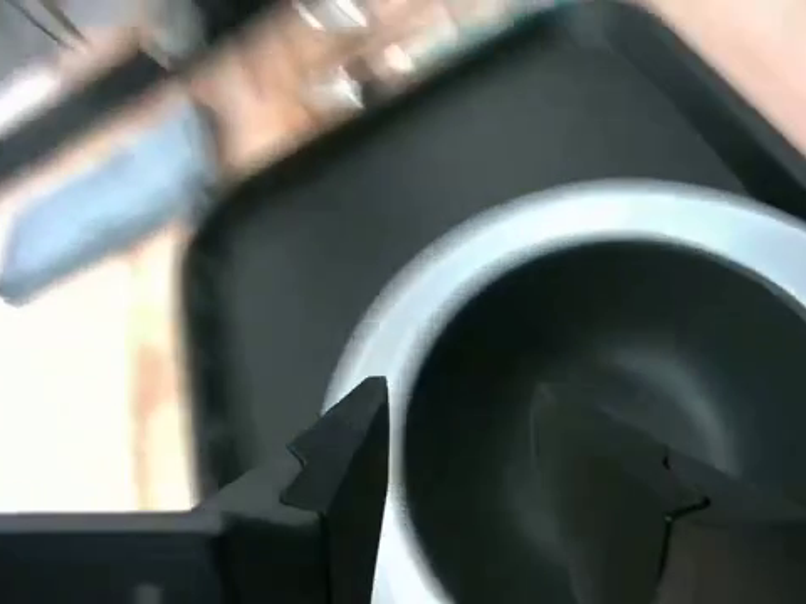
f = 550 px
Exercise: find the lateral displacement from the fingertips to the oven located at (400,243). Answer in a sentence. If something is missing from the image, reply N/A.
N/A

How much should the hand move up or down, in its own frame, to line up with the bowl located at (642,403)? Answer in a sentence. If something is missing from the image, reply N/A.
Shift 7.8 cm down to line up.

